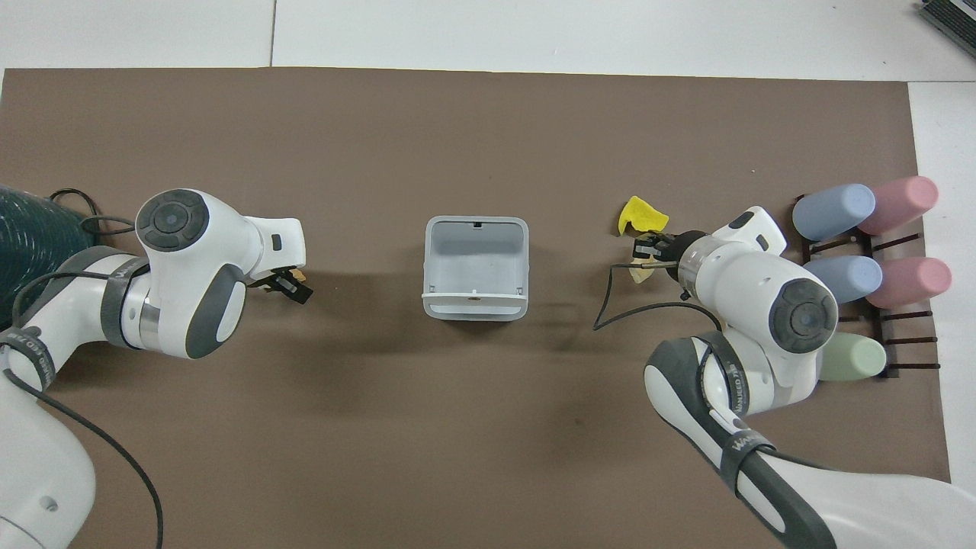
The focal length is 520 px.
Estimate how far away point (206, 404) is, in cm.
84.2
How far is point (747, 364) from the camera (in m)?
0.547
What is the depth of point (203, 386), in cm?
84.5
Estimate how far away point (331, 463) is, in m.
0.836
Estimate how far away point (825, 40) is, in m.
0.950
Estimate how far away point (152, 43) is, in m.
0.938
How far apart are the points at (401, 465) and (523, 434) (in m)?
0.202
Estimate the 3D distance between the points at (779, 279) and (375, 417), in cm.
62.2
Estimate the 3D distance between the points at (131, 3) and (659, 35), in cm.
96.1
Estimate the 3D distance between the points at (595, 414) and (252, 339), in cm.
57.4
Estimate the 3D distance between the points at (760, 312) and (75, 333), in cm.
69.4
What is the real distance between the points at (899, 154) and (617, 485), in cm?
76.1
